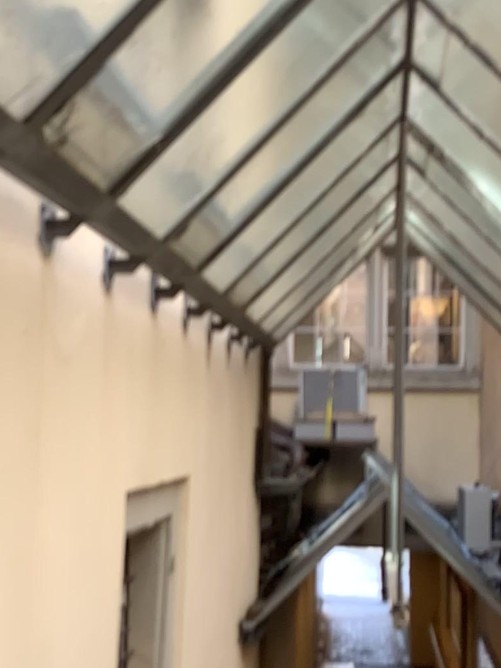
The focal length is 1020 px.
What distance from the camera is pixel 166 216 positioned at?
310 centimetres

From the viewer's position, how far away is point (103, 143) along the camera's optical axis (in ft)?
7.63

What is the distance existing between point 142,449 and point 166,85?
1738 millimetres

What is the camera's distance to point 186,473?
14.7ft

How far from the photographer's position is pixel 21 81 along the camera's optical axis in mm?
1836

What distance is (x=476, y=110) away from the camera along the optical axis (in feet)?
10.6

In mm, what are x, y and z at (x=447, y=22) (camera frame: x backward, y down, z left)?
(-3045, -915, -583)

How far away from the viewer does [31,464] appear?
8.40 ft

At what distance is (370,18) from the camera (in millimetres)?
3083

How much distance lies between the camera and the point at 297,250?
14.5 ft

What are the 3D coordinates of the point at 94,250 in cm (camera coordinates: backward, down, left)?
(-297, -24, 45)

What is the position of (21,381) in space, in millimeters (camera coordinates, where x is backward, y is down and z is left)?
(-2485, 116, 555)

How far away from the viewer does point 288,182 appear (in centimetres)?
370
